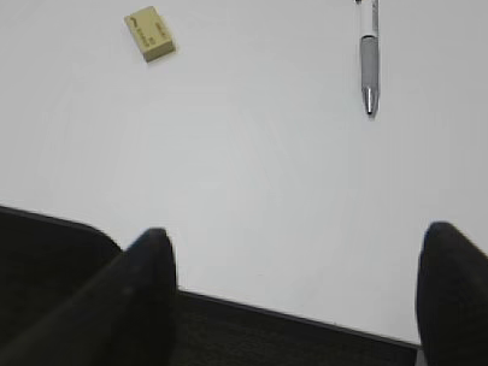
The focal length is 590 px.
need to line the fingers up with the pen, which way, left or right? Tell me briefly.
Looks like right.

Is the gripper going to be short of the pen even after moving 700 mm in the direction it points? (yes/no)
no

